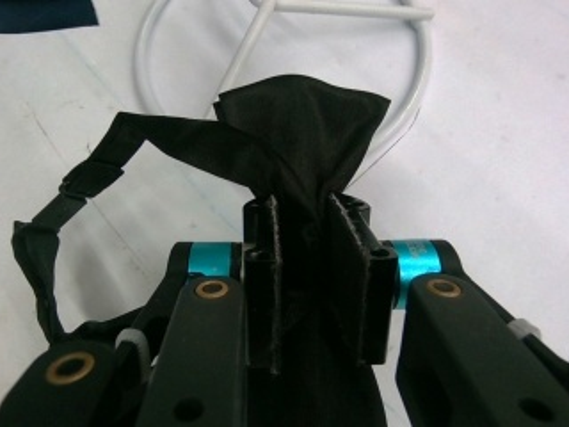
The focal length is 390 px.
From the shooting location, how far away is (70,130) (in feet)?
0.563

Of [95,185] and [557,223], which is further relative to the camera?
[557,223]

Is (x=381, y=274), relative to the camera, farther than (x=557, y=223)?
No

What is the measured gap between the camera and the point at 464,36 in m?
0.183

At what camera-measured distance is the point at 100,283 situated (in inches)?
5.90

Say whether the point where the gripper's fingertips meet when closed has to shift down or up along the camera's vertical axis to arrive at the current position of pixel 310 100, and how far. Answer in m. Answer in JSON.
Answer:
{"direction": "up", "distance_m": 0.032}

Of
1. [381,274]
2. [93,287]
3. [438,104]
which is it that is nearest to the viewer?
[381,274]

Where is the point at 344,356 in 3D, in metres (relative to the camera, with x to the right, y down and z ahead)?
(0.013, 0.031, 0.083)

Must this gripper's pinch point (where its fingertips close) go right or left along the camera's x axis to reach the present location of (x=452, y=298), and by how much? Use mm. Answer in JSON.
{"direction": "right", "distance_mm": 27}

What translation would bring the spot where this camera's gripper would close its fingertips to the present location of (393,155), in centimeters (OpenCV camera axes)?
(4.3, -3.1, 5.2)

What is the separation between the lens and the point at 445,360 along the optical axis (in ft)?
0.190

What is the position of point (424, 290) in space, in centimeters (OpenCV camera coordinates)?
(2.5, 1.4, 7.0)

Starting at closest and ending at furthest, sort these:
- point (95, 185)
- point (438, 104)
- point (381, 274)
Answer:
point (381, 274)
point (95, 185)
point (438, 104)

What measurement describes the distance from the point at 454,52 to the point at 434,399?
0.165 metres

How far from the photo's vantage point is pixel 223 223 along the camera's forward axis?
157 mm

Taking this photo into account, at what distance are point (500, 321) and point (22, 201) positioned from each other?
17.9cm

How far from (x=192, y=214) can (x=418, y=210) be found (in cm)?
9.1

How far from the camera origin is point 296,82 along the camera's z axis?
3.53 inches

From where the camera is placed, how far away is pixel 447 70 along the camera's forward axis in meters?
0.177

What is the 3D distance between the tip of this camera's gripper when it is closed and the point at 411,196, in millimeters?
68

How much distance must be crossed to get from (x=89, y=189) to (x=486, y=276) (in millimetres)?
141

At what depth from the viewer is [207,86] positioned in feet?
0.581

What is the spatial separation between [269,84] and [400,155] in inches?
3.62

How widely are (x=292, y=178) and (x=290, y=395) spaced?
4.6cm

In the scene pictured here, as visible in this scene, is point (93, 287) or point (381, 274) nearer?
point (381, 274)

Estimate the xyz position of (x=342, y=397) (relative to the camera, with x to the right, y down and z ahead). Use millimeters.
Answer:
(12, 38, 80)

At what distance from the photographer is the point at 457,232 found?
154mm
